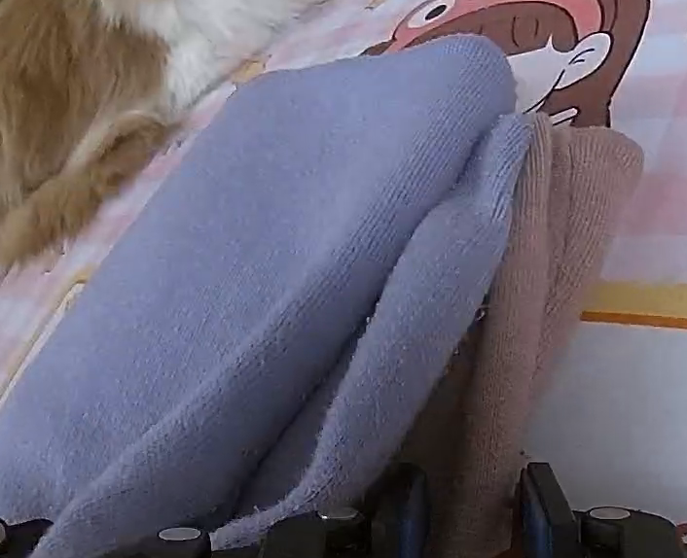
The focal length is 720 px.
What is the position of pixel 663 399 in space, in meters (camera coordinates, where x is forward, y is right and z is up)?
(0.158, 0.075, -0.028)

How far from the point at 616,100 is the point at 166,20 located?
0.383 meters

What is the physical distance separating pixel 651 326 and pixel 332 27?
1.181 feet

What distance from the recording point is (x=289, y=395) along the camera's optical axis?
0.501 ft

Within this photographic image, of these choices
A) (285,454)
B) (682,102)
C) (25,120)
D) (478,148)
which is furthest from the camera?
(25,120)

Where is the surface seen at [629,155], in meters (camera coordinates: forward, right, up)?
(0.196, 0.082, 0.037)

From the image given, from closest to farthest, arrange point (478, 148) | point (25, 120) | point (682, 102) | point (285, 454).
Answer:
point (285, 454)
point (478, 148)
point (682, 102)
point (25, 120)

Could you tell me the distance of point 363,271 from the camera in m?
0.160

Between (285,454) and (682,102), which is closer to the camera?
(285,454)

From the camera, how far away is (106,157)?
51.9 centimetres

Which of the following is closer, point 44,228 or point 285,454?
point 285,454

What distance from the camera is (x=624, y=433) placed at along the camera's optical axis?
0.523ft

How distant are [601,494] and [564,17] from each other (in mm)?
231

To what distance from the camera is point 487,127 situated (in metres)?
0.177

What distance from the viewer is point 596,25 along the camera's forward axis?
284 millimetres

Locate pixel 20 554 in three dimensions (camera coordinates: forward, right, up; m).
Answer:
(0.144, -0.075, -0.060)

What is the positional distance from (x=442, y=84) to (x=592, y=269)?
0.202ft

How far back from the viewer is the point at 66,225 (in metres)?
0.524

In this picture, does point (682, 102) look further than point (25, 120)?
No

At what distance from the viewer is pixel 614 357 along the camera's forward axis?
0.174 metres

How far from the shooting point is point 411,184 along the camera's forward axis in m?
0.167

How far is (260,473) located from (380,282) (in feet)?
0.162

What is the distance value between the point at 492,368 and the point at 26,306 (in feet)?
1.440
